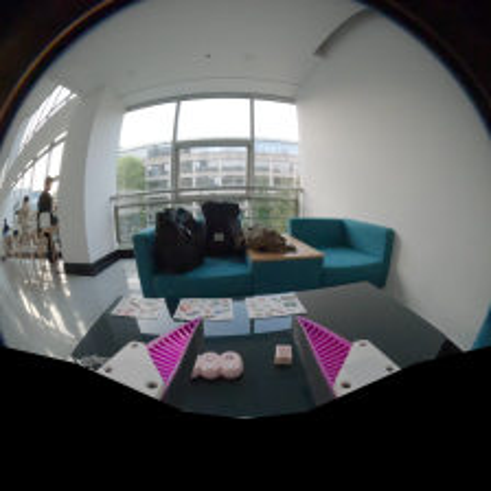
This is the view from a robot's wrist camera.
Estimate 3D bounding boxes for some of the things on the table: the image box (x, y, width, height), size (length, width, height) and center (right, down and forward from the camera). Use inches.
- small pink box: [274, 344, 18, 20]; [1.7, 1.6, 1.3]; [3.6, 10.9, 16.5] in

